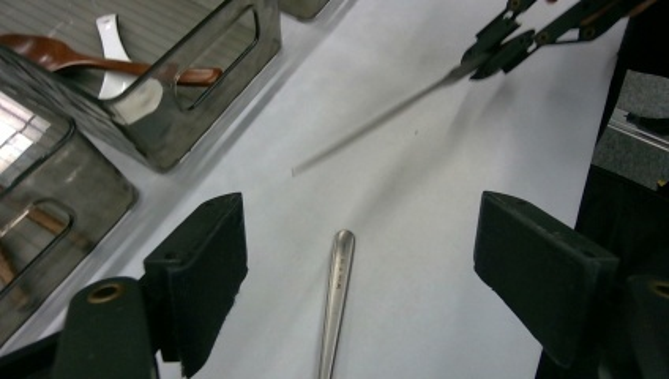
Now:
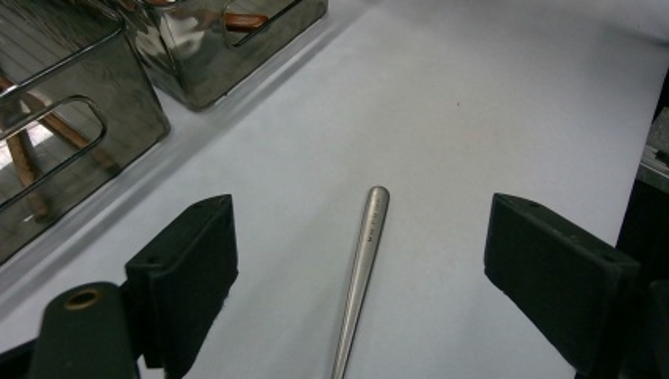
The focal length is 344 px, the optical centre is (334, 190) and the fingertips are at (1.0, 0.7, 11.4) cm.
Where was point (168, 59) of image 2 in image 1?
[125, 137]
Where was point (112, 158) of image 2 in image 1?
[86, 236]
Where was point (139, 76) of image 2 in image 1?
[98, 161]
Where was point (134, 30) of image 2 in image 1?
[87, 125]
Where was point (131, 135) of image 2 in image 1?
[101, 208]
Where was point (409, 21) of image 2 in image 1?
[363, 48]
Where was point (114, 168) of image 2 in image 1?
[88, 245]
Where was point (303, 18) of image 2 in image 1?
[258, 58]
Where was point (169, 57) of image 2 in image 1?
[127, 136]
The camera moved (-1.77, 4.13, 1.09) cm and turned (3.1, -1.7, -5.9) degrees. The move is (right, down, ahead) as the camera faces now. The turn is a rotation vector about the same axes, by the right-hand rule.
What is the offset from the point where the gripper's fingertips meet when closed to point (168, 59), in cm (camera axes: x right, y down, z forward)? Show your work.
Same point in image 1: (125, 137)
Lens distortion: small
With the camera's turn undone = (125, 137) rotated by (-3.1, 1.7, 5.9) degrees = (146, 137)
Disparity in y = 137 - 59 = 78 px
Pixels from centre = 137 - 190 = -53 px
Depth = (focal length · move down - pixels from centre · move ahead) / disparity = (344 · 4.13 - (-53) · 1.09) / 78 = (1420.72 - (-57.77)) / 78 = 1478.49 / 78 = 19.0 cm
Right of the camera = (x - centre x) · depth / focal length = (168 - 334) · 19.0 / 344 = -9.2 cm
Down from the camera = (y - centre y) · depth / focal length = (59 - 190) · 19.0 / 344 = -7.2 cm
Offset = (right, down, depth) - fingertips = (-9.2, -7.2, 19.0) - (1.0, 0.7, 11.4) = (-10.2, -7.9, 7.6) cm
If I closed now, would that point be between the fingertips? no
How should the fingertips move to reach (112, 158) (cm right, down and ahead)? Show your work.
Same point in image 1: (86, 236)
Lens distortion: small
With the camera's turn undone = (86, 236) rotated by (-3.1, 1.7, 5.9) degrees = (95, 229)
Disparity in y = 229 - 158 = 71 px
Pixels from centre = 229 - 190 = 39 px
Depth = (focal length · move down - pixels from centre · move ahead) / disparity = (344 · 4.13 - 39 · 1.09) / 71 = (1420.72 - 42.51) / 71 = 1378.21 / 71 = 19.4 cm
Right of the camera = (x - centre x) · depth / focal length = (112 - 334) · 19.4 / 344 = -12.5 cm
Down from the camera = (y - centre y) · depth / focal length = (158 - 190) · 19.4 / 344 = -1.8 cm
Offset = (right, down, depth) - fingertips = (-12.5, -1.8, 19.4) - (1.0, 0.7, 11.4) = (-13.5, -2.5, 8.0) cm
If I closed now, would that point be between the fingertips? no
